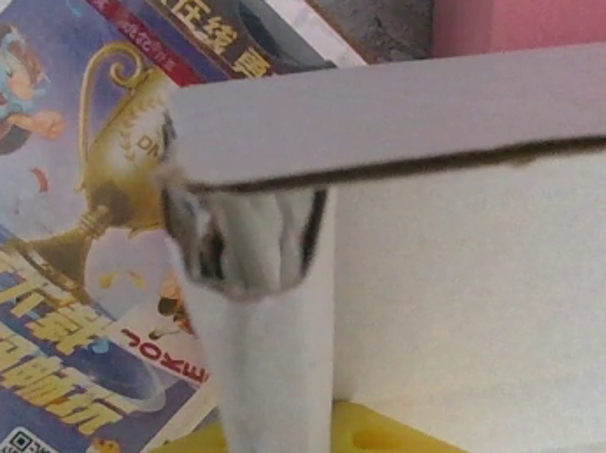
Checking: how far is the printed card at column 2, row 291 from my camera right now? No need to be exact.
about 4 inches
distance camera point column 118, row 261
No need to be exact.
about 4 inches
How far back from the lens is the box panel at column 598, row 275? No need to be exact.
about 3 inches
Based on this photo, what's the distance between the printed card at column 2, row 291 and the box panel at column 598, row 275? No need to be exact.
about 3 inches
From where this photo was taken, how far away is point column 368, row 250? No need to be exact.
about 3 inches
